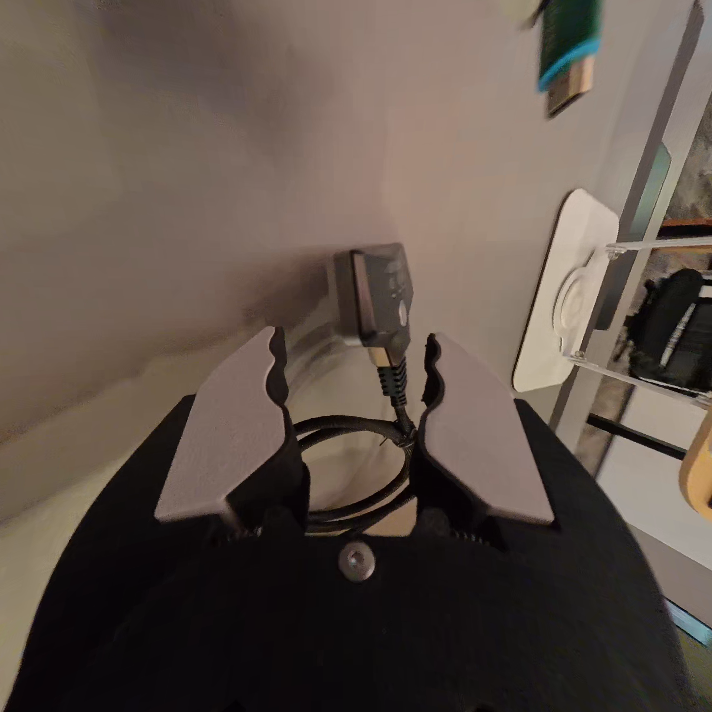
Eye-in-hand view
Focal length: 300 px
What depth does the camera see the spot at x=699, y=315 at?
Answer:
That's 154.9 cm.
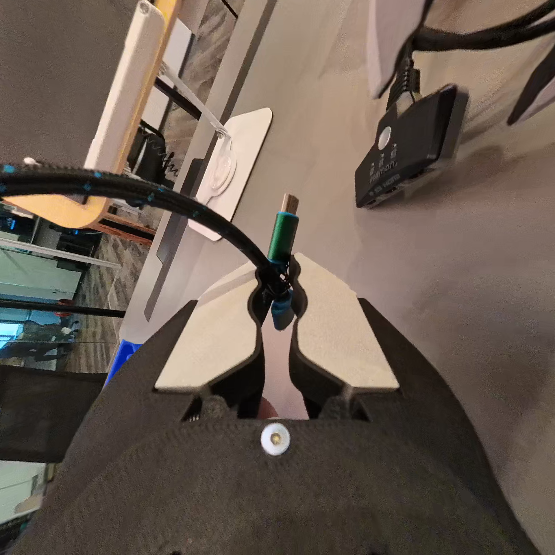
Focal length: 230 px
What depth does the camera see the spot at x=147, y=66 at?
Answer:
That's 27.1 cm.
